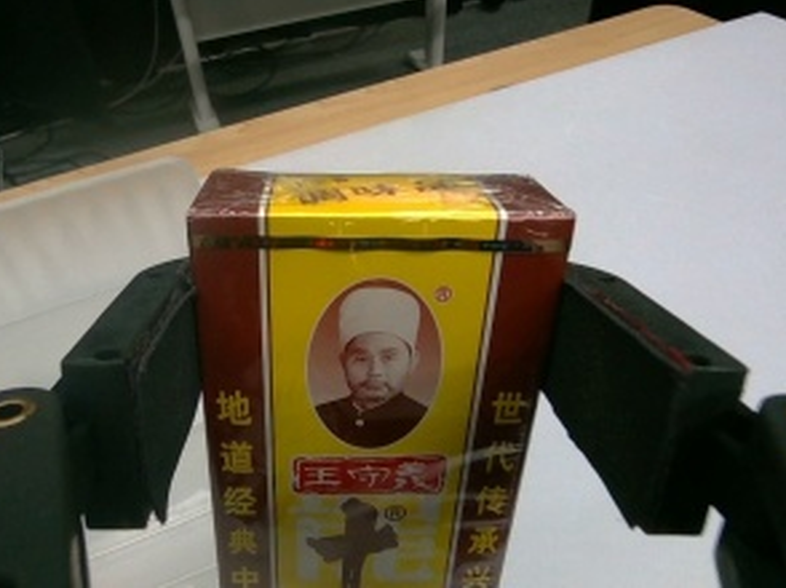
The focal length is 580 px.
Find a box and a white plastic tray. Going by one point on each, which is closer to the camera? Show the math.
Box: pixel (380, 276), depth ≈ 8.6 cm
White plastic tray: pixel (1, 279), depth ≈ 26.0 cm
Depths: 8.6 < 26.0
Answer: box
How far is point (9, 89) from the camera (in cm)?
144.1
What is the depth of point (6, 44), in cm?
134.9
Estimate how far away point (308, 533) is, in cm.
10.3
